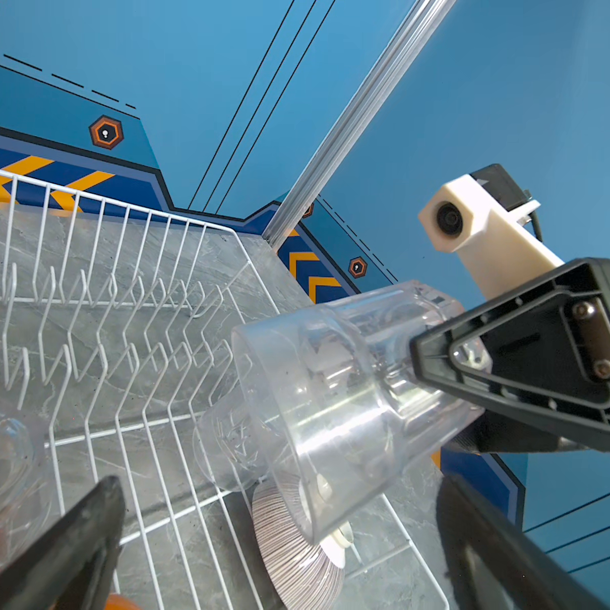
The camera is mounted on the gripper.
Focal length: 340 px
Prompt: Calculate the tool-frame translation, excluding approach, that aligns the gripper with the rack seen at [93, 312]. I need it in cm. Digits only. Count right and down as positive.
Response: (-21.9, 10.6)

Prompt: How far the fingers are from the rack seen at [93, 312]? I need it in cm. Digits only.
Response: 38.3

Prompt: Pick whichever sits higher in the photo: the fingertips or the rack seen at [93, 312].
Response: the rack seen at [93, 312]

